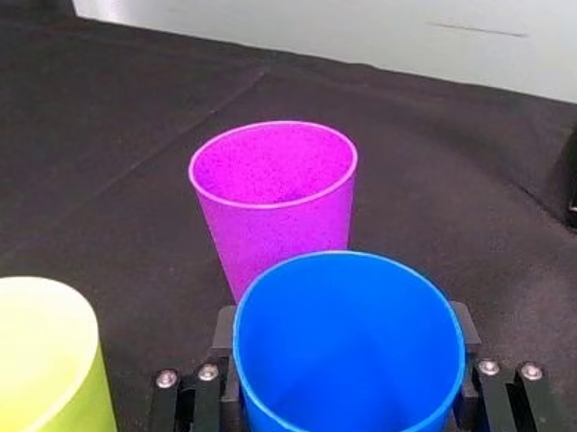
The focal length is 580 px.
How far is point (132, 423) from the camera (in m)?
0.223
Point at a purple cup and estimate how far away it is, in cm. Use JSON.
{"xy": [275, 182], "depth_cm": 25.6}
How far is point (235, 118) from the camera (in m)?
0.430
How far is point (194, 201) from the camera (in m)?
0.344
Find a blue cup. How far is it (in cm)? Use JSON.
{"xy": [350, 341], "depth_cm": 19.1}
